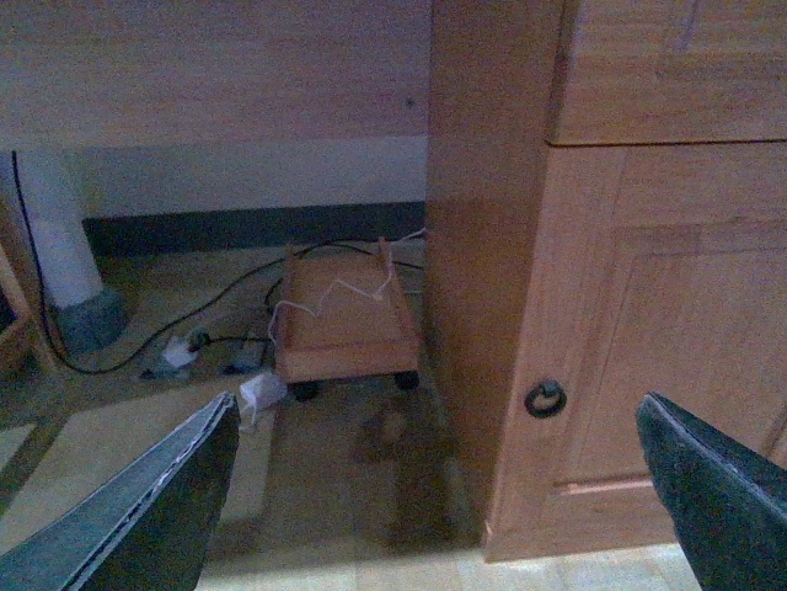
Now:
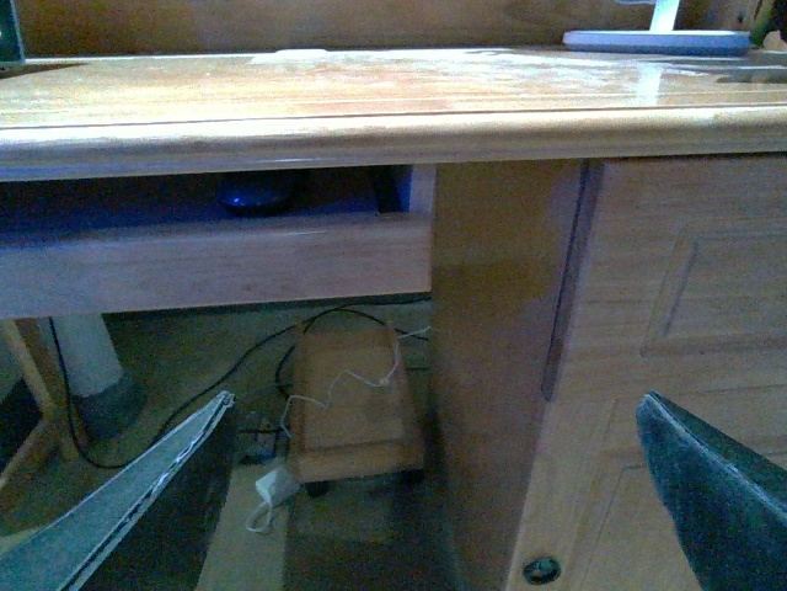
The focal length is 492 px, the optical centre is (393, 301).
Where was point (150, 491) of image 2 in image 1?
on the gripper
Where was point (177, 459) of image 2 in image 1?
on the gripper
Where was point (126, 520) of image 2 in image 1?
on the gripper
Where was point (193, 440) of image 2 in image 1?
on the gripper
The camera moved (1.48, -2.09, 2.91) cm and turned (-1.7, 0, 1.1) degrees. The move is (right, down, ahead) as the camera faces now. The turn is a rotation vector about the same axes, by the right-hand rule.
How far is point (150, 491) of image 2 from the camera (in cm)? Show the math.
Same point in image 1: it moves with the camera, so can't triangulate
Estimated depth ≈ 7.0 cm
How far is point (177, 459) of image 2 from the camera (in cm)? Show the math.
Same point in image 1: it moves with the camera, so can't triangulate
Estimated depth ≈ 7.7 cm
